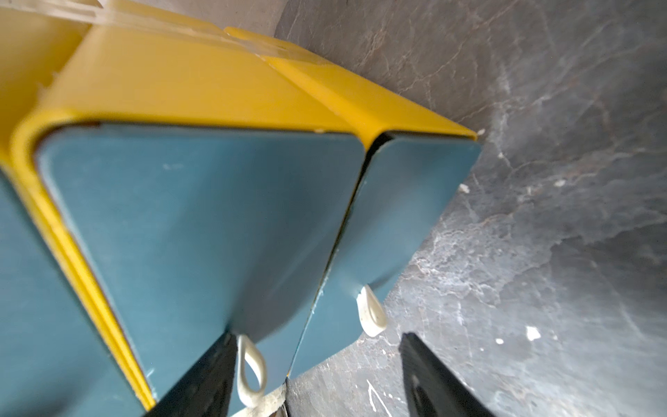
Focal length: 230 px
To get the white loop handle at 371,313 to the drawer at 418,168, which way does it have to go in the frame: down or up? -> Up
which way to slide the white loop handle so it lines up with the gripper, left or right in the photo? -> Left
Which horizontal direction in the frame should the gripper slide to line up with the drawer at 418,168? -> Right
